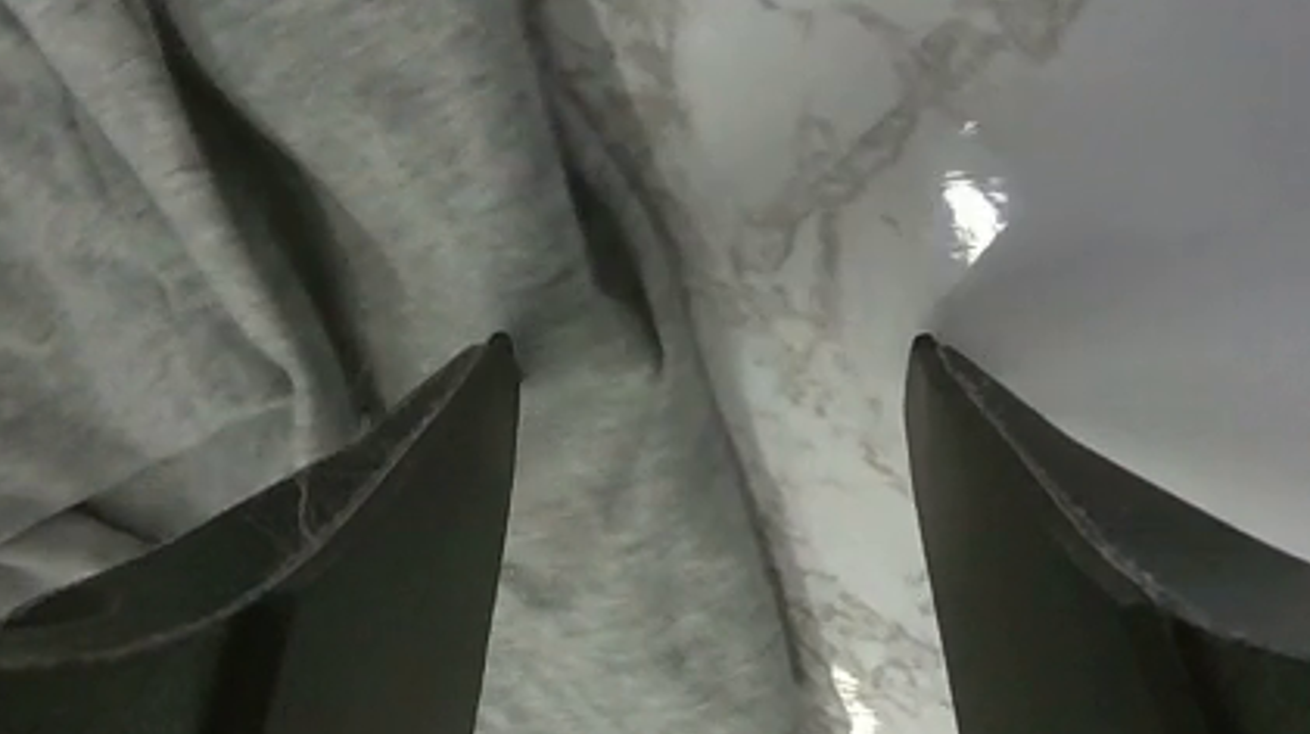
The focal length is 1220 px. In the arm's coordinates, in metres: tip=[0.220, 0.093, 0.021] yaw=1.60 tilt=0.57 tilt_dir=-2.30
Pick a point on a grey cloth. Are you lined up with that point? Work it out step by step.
Grey cloth: pixel (150, 153)
Going straight down, the gripper lands at: (757, 325)
Error right in the image ≈ -0.076 m
Error up in the image ≈ 0.020 m
Image right, in the arm's axes = (cos(yaw), sin(yaw)) = (cos(1.60), sin(1.60)) = (-0.029, 1.000)
Image up, in the arm's axes = (-sin(yaw), cos(yaw)) = (-1.000, -0.029)
Move = error right · image right + error up · image up = -0.076 · (-0.029, 1.000) + 0.020 · (-1.000, -0.029) = (-0.018, -0.077) m
New position = tip + move = (0.220, 0.093) + (-0.018, -0.077) = (0.202, 0.016) m
Length of the move = √((-0.018)² + (-0.077)²) = 0.079 m
Lined up (within 0.02 m)? 0.079 ≥ 0.02, so no
